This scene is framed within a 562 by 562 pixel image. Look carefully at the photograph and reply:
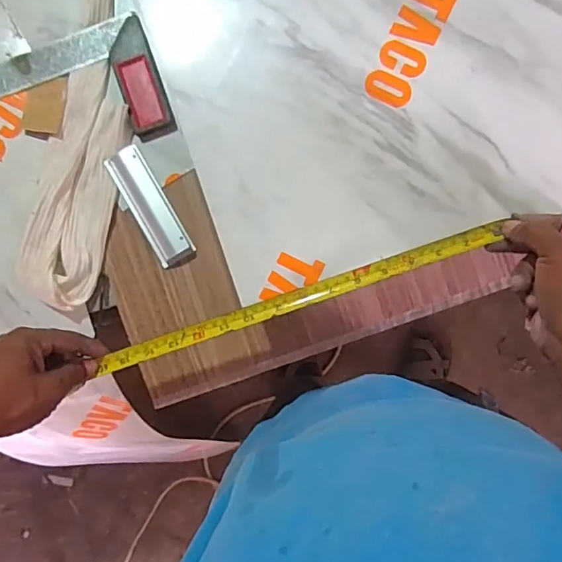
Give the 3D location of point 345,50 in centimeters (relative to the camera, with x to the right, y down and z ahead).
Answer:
(6.0, -21.1, 48.0)

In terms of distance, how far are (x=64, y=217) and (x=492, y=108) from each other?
43.7 centimetres

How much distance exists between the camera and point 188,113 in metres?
0.499

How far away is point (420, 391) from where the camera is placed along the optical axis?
1.461ft

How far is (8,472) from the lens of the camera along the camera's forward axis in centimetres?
150.0

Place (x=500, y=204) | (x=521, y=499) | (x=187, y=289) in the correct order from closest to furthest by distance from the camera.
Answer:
1. (x=521, y=499)
2. (x=500, y=204)
3. (x=187, y=289)

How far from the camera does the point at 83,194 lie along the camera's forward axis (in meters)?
0.559

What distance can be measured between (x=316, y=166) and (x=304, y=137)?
0.096 ft

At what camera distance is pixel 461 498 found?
25.6 centimetres

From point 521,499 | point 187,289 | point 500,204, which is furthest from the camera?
point 187,289

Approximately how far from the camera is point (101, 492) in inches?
55.04

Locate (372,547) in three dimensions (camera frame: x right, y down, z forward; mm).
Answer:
(44, 127, 241)

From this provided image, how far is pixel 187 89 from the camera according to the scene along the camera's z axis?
0.500m

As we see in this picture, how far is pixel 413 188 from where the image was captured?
0.469m

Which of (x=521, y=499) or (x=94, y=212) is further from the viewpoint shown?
(x=94, y=212)

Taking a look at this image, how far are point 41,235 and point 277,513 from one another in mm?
405

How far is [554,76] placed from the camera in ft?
1.508

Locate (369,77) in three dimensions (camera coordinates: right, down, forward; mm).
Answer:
(82, -187, 478)

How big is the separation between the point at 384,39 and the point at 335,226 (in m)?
0.177

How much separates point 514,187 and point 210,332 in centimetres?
30.8

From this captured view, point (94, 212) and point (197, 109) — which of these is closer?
point (197, 109)

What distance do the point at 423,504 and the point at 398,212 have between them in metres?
0.279

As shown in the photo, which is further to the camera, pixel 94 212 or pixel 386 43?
pixel 94 212
